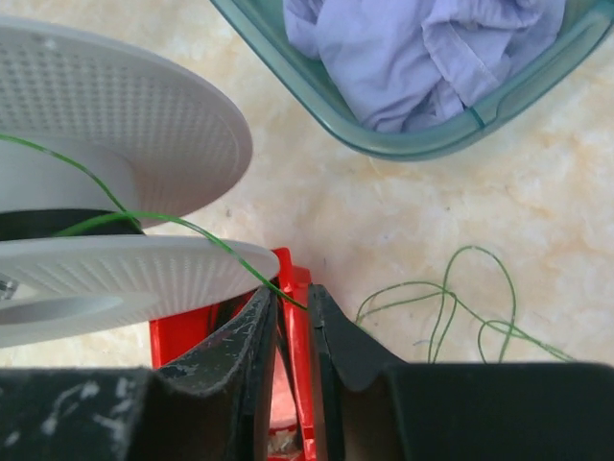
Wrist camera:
What direction should the gripper shift laterally to get farther from the teal tub at (254, 18)?
Right
In the camera view, which way is the teal tub at (254, 18) from the lilac cloth at (415, 55): left or right?
Left
